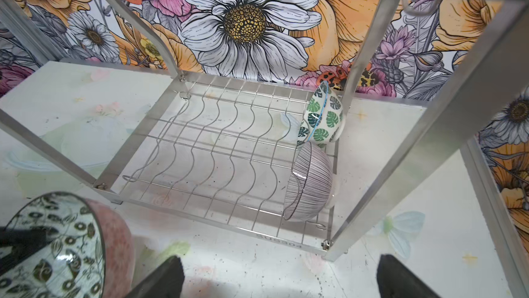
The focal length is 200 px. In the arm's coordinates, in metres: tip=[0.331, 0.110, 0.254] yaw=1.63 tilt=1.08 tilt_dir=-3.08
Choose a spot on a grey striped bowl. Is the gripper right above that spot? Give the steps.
Grey striped bowl: pixel (311, 176)
Spot straight below the gripper: (280, 292)
Gap right in the picture ≈ 0.039 m
Gap up in the picture ≈ 0.106 m
Picture right, in the arm's axes = (cos(yaw), sin(yaw)) = (cos(1.63), sin(1.63)) = (-0.059, 0.998)
Picture up, in the arm's axes = (-sin(yaw), cos(yaw)) = (-0.998, -0.059)
Move = gap right · picture right + gap up · picture up = 0.039 · (-0.059, 0.998) + 0.106 · (-0.998, -0.059) = (-0.108, 0.033) m
New position = tip + move = (0.331, 0.110) + (-0.108, 0.033) = (0.223, 0.143) m
Length of the move = √((-0.108)² + 0.033²) = 0.113 m
Lined up (within 0.02 m)? 0.113 ≥ 0.02, so no
